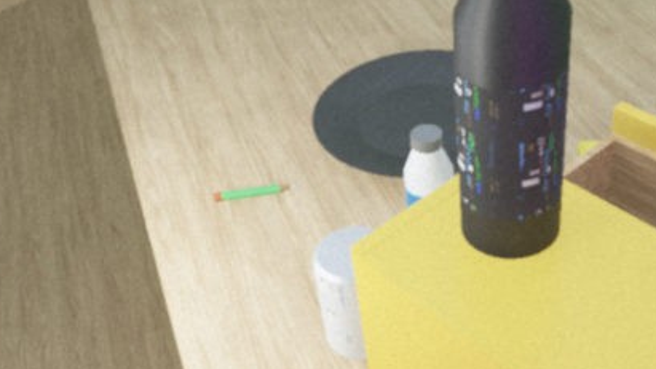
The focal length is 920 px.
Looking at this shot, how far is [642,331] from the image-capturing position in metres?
0.613

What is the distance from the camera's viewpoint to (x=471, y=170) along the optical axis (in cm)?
64.6

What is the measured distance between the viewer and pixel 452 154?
42.17 inches

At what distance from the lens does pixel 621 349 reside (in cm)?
60.4

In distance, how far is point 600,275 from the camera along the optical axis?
0.657 meters

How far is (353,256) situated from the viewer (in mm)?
709
